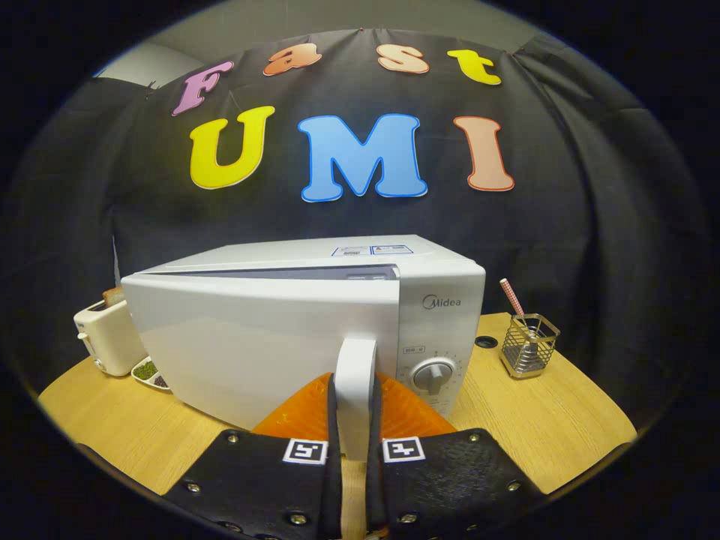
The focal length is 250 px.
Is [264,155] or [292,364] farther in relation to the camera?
[264,155]

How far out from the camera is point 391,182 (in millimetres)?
600

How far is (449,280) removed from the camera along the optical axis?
17.6 cm

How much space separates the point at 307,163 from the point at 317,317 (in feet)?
1.978

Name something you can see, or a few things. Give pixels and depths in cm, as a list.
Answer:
- microwave (318, 330): 14.2 cm

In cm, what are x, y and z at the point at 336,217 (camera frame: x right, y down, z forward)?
(-6.1, -15.7, 62.9)

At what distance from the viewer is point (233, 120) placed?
581 millimetres

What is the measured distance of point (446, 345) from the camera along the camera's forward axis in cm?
19.1

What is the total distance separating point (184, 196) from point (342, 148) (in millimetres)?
543

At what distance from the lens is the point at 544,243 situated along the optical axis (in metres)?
0.552

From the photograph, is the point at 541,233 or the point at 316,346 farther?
the point at 541,233

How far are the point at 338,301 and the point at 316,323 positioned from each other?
2.2 centimetres

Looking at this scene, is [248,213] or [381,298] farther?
[248,213]

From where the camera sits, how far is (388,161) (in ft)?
1.931

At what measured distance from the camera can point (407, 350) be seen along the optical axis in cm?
19.4

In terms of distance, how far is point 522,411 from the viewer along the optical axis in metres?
0.240

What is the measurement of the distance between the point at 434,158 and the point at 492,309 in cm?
51.0

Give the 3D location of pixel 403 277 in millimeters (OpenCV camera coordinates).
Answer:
(31, 6, 176)
